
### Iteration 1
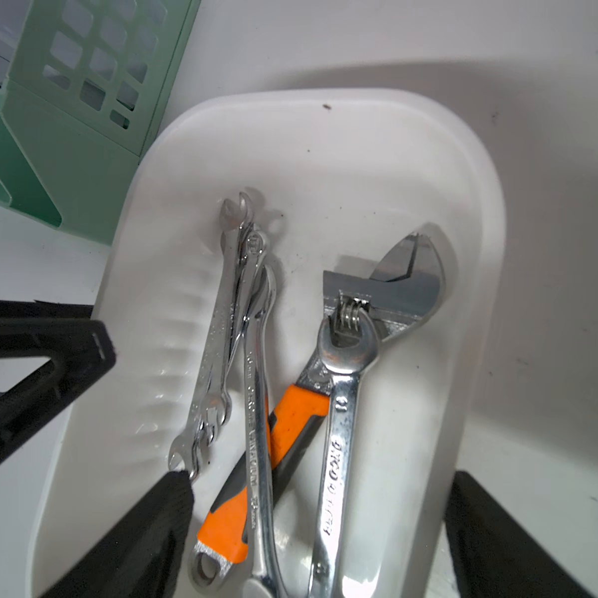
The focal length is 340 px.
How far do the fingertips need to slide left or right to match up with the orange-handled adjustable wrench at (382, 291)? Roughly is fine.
My estimate is 3 cm right.
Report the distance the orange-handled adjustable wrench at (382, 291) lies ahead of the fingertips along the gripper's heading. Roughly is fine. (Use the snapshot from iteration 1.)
The orange-handled adjustable wrench at (382, 291) is 7 cm ahead.

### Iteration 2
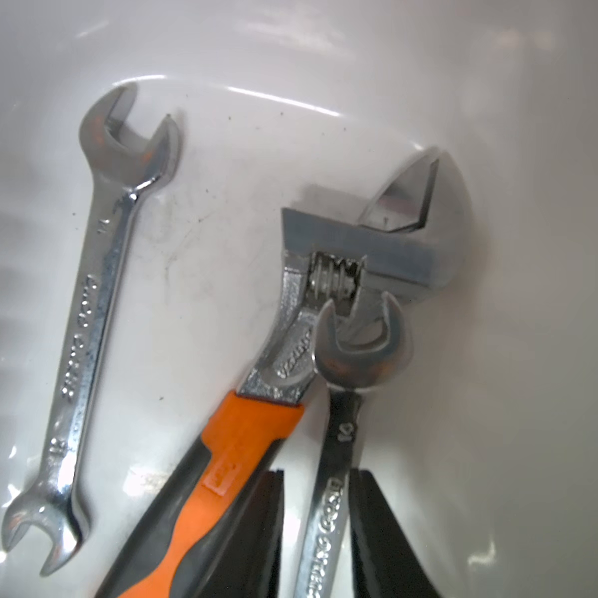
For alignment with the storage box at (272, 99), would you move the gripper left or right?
It's left for the storage box at (272, 99).
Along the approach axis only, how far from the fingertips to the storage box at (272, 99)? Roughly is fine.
Close to 6 cm.
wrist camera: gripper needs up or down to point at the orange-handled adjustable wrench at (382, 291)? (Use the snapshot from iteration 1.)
Up in the wrist-cam view.
